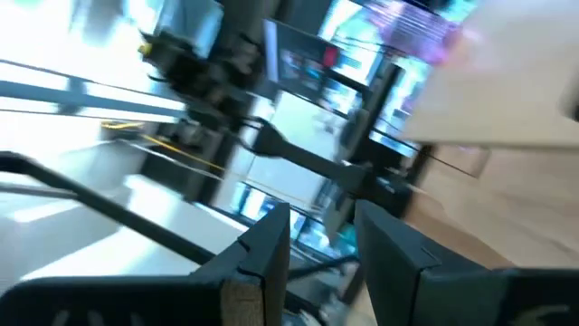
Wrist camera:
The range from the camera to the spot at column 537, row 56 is 19.6 centimetres.
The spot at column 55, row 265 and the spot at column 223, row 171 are 184.1 centimetres apart.
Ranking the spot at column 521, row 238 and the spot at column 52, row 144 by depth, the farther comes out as the spot at column 52, row 144.
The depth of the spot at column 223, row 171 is 361.2 centimetres.
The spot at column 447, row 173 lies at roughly 58.5 centimetres from the camera.
